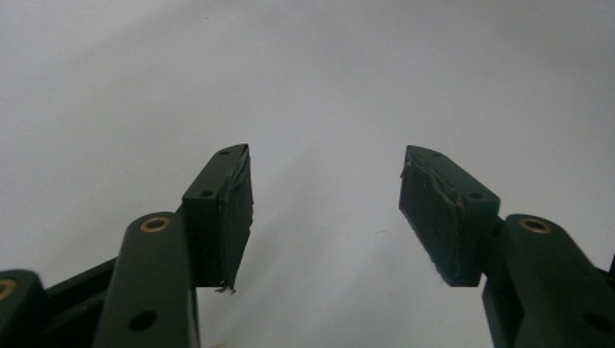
Please report the distance between the lens and the spot at pixel [112, 145]. (in millimetres)
154 millimeters.

Please report the distance between the lens and the spot at pixel [414, 157]. (in millimetres)
101 millimeters.

Please report the distance between the lens and the spot at pixel [280, 245]. (in millimetres)
147 millimeters.

